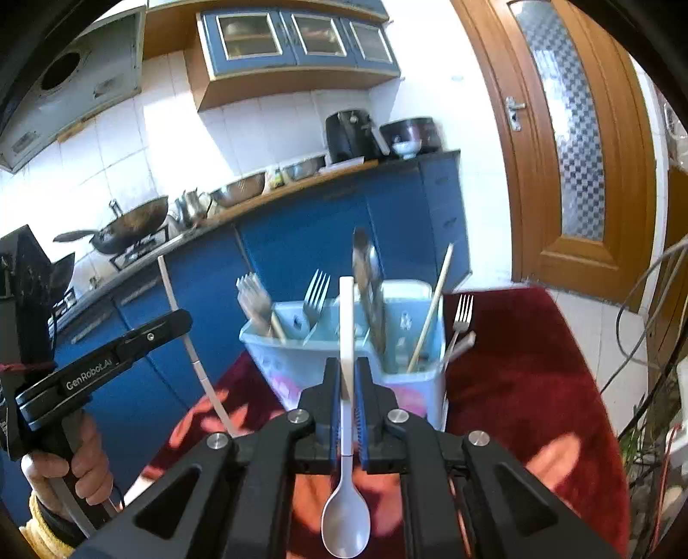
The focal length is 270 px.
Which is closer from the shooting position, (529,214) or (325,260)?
(325,260)

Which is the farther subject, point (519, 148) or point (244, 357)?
point (519, 148)

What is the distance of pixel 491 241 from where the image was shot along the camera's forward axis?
1.388 meters

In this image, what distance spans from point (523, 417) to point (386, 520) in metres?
0.177

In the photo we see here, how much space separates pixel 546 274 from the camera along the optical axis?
1.177 m

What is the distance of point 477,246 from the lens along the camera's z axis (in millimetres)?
1478

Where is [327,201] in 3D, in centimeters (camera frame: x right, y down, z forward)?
(-5.6, -31.4, 81.2)

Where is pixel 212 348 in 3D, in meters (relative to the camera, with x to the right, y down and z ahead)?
(-0.374, 0.140, 0.671)

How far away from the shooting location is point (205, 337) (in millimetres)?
653

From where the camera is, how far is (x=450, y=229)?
1.341 metres

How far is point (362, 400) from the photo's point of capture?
9.3 centimetres

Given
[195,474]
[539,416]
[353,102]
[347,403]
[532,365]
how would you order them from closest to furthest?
[195,474] < [347,403] < [539,416] < [532,365] < [353,102]

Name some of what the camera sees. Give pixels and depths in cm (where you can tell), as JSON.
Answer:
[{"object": "wok", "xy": [129, 219], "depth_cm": 54.2}, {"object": "light-blue utensil box", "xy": [400, 370]}, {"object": "white spoon", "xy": [346, 525]}]

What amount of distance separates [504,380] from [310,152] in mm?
1382

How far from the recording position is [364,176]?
0.886 metres

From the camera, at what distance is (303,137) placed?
1.207 m

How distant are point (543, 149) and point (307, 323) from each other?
1381 millimetres

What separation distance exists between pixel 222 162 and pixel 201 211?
0.939 ft
